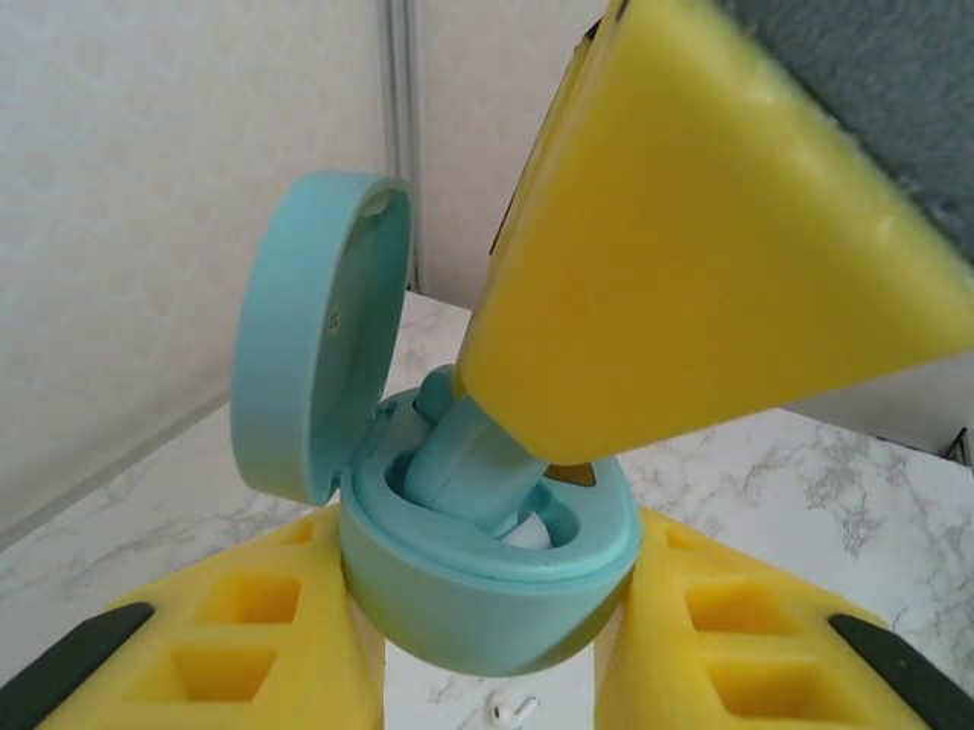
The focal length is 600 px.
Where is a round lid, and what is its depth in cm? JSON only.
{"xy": [326, 288], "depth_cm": 6.3}
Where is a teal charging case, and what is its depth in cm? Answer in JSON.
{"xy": [472, 601], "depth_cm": 6.6}
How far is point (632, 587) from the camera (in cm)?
7.1
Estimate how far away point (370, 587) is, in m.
0.072
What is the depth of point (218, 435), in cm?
59.3
